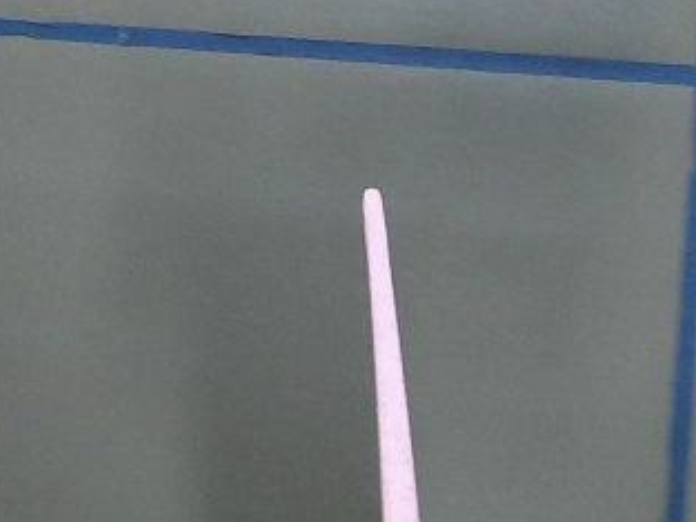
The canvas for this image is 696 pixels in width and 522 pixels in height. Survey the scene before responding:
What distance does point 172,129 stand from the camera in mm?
518

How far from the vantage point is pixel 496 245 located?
0.495 meters

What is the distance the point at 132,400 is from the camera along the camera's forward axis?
0.508 m

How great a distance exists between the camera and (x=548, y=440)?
1.588 feet

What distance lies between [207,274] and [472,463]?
158 mm

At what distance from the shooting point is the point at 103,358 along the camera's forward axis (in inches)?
20.14

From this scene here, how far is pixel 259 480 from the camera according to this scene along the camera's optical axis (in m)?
0.497

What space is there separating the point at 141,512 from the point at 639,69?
323mm

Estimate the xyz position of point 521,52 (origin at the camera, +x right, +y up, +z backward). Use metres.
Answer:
(0.084, 0.102, -0.503)

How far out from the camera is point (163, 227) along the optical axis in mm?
514

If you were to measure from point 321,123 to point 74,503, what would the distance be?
22.5cm

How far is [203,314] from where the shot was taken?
508mm

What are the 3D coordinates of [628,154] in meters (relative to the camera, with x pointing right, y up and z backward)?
(0.133, 0.051, -0.492)

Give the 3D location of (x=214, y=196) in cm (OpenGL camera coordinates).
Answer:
(-6.7, 3.2, -51.3)

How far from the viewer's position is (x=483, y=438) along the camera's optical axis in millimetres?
487

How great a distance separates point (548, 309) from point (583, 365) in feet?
0.101

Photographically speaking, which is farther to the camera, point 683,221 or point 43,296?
point 43,296

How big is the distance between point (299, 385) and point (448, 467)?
0.081 m

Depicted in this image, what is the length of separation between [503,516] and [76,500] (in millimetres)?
209
